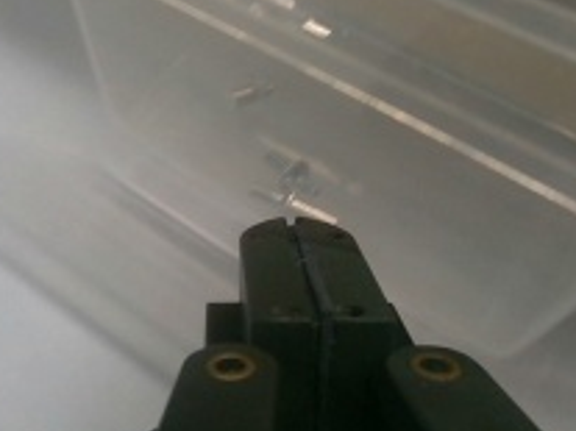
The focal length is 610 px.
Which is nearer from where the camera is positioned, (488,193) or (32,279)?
(32,279)

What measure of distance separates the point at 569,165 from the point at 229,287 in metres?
0.110

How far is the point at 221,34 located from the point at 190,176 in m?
0.062

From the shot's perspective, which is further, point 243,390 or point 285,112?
point 285,112

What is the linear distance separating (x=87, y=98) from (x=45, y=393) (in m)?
0.097

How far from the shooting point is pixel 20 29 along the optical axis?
0.686 ft

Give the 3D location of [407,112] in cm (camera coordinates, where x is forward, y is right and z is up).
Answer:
(19.9, 3.8, 3.3)

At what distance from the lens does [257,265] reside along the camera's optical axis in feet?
0.313

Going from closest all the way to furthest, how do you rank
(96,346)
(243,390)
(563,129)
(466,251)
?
(243,390) → (96,346) → (466,251) → (563,129)

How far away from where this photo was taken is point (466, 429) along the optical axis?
6.2 cm

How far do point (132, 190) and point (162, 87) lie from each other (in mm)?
42

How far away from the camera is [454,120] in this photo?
0.199 meters

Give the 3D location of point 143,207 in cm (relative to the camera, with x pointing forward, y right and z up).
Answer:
(17.3, -4.2, 0.2)

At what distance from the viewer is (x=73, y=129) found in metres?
0.187

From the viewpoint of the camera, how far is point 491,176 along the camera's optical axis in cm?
18.7

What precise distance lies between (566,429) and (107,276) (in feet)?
0.397

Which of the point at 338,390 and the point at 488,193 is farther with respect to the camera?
the point at 488,193

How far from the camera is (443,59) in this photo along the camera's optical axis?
0.204 meters

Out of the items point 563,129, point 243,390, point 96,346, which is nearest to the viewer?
point 243,390

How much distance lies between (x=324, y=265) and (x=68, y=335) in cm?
8.6

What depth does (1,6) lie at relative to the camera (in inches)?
8.46

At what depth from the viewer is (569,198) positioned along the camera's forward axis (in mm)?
185

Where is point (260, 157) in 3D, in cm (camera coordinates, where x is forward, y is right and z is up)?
(18.5, -0.9, 1.8)
